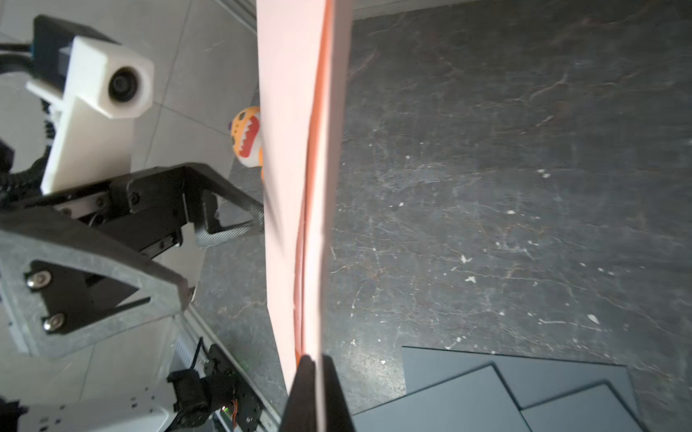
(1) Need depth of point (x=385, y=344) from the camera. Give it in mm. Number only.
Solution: 412
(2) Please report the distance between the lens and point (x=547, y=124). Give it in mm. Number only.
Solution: 342
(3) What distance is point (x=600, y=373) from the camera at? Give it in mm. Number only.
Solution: 295
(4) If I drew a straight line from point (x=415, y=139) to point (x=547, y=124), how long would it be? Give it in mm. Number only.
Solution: 155
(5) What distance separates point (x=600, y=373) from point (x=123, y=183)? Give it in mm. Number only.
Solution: 439
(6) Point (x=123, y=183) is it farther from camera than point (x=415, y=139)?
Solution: no
